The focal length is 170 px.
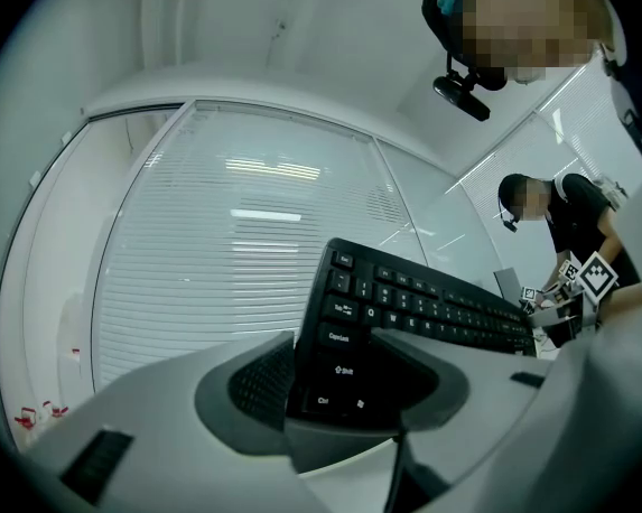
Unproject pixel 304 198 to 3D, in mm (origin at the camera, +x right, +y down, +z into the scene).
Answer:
(-66, -221, 628)

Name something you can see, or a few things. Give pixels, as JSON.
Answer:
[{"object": "keyboard", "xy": [420, 306]}]

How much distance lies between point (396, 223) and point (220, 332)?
0.79 meters

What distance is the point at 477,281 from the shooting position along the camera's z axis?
0.81 metres

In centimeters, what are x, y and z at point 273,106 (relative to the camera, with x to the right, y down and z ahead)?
(-29.5, -89.2, 79.7)

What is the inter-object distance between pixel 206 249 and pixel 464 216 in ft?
5.37

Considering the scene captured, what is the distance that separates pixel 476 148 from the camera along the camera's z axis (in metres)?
1.12

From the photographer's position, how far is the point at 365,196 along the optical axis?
2.475 ft

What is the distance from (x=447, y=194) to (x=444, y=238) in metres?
0.58

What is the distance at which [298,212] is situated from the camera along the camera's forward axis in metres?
0.59

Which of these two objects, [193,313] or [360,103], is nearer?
[193,313]

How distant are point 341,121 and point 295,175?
0.68 meters

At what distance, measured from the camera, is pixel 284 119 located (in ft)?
2.74

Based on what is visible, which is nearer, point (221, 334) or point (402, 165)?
point (221, 334)

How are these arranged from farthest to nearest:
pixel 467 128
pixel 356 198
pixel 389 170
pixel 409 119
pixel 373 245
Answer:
pixel 409 119 > pixel 467 128 > pixel 389 170 > pixel 356 198 > pixel 373 245

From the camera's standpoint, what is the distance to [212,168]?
0.55m

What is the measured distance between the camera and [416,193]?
0.92m

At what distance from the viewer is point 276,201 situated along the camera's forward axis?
1.912 ft
